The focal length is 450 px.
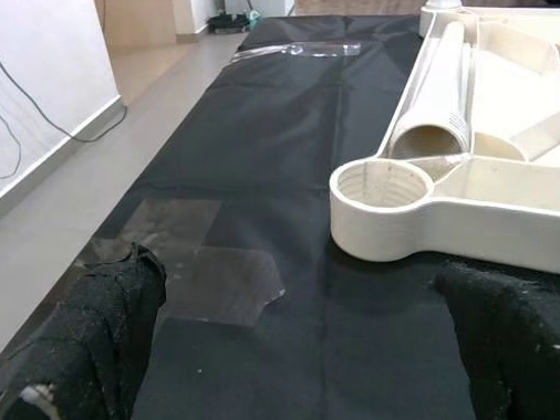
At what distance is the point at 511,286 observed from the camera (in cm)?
7.9

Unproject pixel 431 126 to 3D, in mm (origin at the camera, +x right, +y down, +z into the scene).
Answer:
(106, -58, 316)

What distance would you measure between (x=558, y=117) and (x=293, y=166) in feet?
0.649

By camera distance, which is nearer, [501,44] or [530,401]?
[530,401]

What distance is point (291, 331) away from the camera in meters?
0.217

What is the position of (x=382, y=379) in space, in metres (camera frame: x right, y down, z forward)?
(0.044, 0.073, 0.190)

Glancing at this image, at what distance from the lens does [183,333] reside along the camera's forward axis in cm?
21.6

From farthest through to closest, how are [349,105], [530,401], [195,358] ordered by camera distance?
[349,105]
[195,358]
[530,401]

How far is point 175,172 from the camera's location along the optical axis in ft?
1.128

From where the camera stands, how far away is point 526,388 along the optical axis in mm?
71

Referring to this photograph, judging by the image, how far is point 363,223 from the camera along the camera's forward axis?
0.785 ft

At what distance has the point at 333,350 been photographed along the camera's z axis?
0.672 feet

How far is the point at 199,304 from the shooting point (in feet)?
0.762

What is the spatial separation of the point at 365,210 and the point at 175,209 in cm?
13.8

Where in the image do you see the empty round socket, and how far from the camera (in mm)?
[382, 188], 266 mm

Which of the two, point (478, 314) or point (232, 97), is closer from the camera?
point (478, 314)

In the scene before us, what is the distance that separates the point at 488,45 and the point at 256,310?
429 millimetres

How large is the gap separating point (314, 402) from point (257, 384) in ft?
0.086
